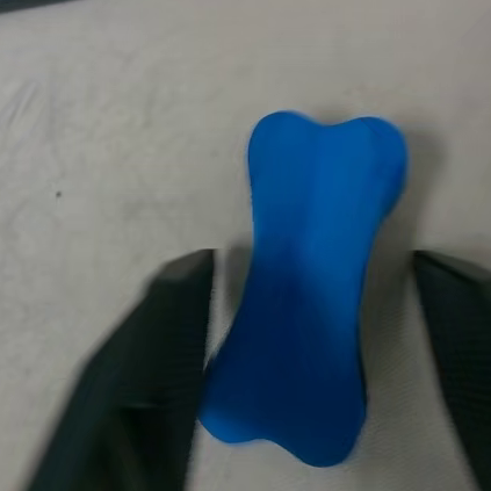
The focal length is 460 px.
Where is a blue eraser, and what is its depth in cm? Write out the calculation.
Position in the image: (284, 375)
Opposite edges: (277, 444), (331, 126)
Size in the image = sqrt((331 - 277)^2 + (444 - 126)^2) = 323 px
True size ≈ 6.6 cm
Distance from the camera = focal length * true size / size in the image = 460 * 6.6 / 323 = 9.4 cm
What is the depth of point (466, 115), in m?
0.111
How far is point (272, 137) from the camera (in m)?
0.107
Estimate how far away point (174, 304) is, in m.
0.076
